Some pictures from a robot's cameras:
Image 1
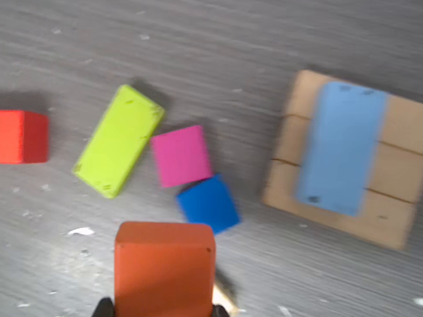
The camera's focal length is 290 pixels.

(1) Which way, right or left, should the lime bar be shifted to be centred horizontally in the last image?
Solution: right
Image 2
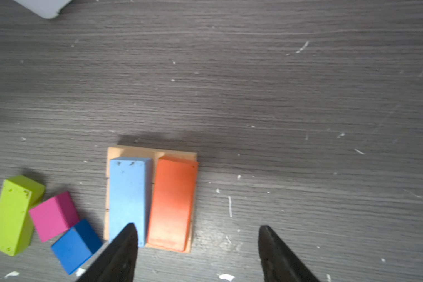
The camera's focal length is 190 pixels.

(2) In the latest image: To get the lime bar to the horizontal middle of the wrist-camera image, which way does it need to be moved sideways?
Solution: right
